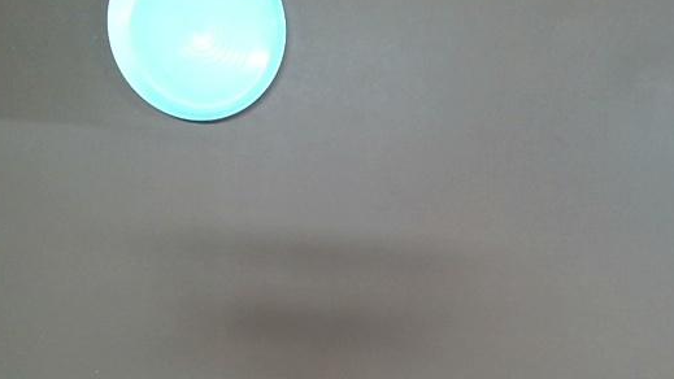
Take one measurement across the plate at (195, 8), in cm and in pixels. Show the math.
Real size: about 18.6 cm
Edges: (108, 31), (285, 31)
Apparent size = 285 - 108 = 177 px
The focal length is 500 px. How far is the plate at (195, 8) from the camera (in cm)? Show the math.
Depth = focal length * real size / apparent size = 500 * 18.6 / 177 = 52.5 cm
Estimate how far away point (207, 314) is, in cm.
61.0
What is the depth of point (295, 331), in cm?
61.8
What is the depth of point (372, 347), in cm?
62.6
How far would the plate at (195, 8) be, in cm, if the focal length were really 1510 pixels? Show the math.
Depth = focal length * real size / apparent size = 1510 * 18.6 / 177 = 158.7 cm
